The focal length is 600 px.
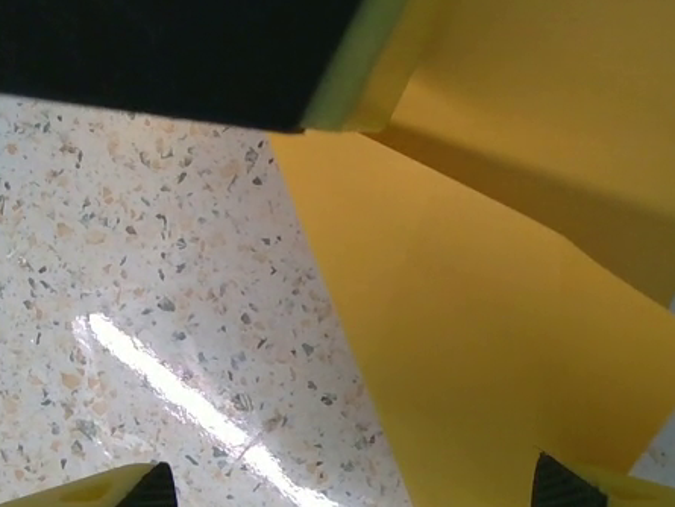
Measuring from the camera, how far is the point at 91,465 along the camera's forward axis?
0.487 feet

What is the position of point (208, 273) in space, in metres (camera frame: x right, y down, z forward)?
(-0.031, 0.005, 0.144)

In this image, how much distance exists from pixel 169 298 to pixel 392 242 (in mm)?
56

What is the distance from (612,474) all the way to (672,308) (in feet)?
0.183

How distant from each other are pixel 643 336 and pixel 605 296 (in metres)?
0.011

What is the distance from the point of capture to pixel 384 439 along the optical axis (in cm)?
13.4

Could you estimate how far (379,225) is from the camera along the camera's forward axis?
0.135 meters

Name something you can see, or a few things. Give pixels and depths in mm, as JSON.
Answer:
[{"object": "paper", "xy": [511, 328], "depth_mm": 127}]

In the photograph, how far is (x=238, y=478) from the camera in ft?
0.462

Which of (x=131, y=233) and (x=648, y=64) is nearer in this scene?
(x=648, y=64)

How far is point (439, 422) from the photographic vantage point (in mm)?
131

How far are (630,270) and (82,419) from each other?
135mm

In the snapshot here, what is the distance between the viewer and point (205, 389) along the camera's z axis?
0.469ft

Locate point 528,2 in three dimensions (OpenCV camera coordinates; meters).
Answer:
(0.042, -0.055, 0.130)

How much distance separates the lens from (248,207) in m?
0.142

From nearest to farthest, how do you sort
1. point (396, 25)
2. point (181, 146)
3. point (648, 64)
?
1. point (396, 25)
2. point (648, 64)
3. point (181, 146)

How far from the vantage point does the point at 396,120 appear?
13.6cm

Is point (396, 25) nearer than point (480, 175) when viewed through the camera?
Yes
